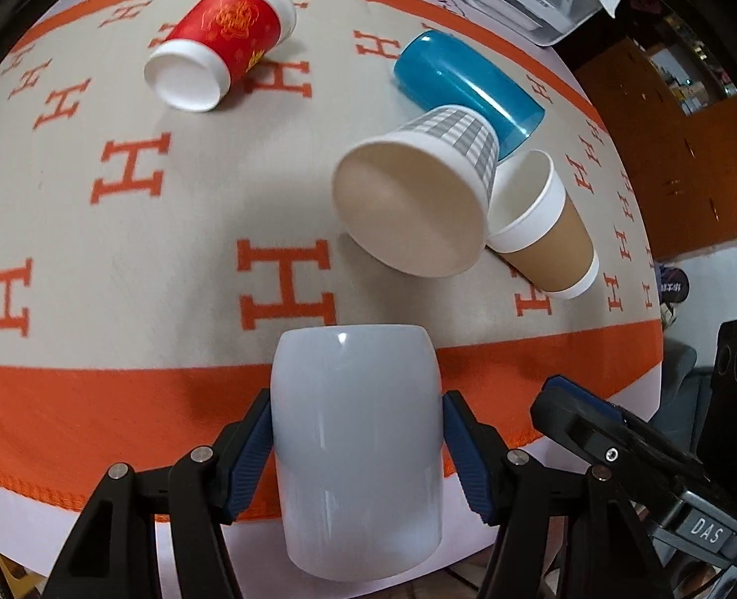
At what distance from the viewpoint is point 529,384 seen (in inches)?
7.40

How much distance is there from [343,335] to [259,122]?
0.14 m

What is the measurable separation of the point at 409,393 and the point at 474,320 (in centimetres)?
10.1

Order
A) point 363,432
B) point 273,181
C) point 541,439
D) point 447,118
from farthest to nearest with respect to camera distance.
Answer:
point 541,439 → point 273,181 → point 447,118 → point 363,432

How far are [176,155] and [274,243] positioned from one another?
78mm

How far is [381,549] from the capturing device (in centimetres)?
7.4

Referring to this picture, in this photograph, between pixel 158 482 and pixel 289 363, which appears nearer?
pixel 158 482

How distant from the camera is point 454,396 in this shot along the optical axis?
0.10m

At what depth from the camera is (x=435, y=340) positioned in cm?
16.4

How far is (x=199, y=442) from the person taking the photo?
0.363 feet

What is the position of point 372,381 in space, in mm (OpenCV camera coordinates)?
(1, 24, 88)

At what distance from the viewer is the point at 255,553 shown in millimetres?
107

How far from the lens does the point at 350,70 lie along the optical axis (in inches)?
7.12

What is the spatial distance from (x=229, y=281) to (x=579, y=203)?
34.2 centimetres

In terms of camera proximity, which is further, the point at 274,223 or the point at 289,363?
the point at 274,223

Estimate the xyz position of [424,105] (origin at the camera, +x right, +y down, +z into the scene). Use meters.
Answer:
(0.042, -0.143, 0.189)

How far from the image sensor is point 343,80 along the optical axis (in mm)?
176

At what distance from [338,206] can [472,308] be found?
0.321 feet

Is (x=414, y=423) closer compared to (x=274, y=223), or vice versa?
(x=414, y=423)

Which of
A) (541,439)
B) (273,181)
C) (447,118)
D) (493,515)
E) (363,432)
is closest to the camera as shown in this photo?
(493,515)

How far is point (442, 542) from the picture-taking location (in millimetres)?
146

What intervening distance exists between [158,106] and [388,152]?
0.15 metres

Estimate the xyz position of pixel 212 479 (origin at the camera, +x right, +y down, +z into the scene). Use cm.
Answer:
(-4.2, 4.8, 6.4)
